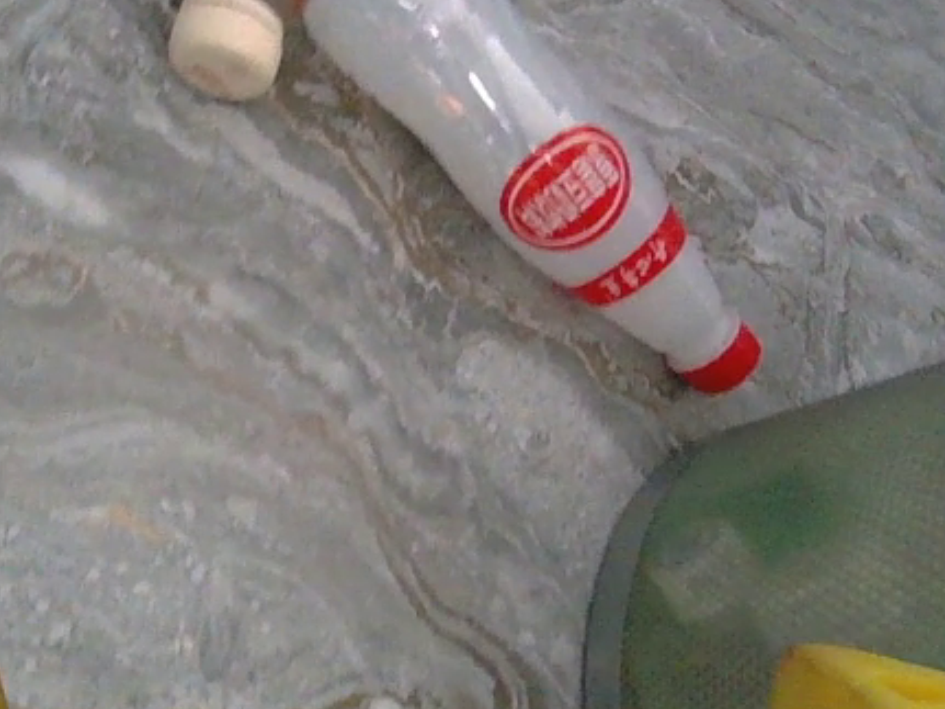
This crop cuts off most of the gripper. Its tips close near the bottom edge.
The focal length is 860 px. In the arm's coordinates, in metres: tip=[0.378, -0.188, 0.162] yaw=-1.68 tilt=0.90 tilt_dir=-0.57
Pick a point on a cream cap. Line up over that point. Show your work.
Cream cap: pixel (229, 47)
Where the gripper would land: (101, 684)
Offset right in the image ≈ 0.011 m
Offset up in the image ≈ 0.171 m
Image right, in the arm's axes = (cos(yaw), sin(yaw)) = (cos(-1.68), sin(-1.68)) = (-0.109, -0.994)
Image up, in the arm's axes = (-sin(yaw), cos(yaw)) = (0.994, -0.109)
Move = offset right × image right + offset up × image up = 0.011 × (-0.109, -0.994) + 0.171 × (0.994, -0.109) = (0.169, -0.030) m
Target = tip + move = (0.378, -0.188) + (0.169, -0.030) = (0.547, -0.218) m
Length of the move = √(0.169² + (-0.030)²) = 0.172 m
Lined up before the move (within 0.02 m)? 0.172 ≥ 0.02, so no
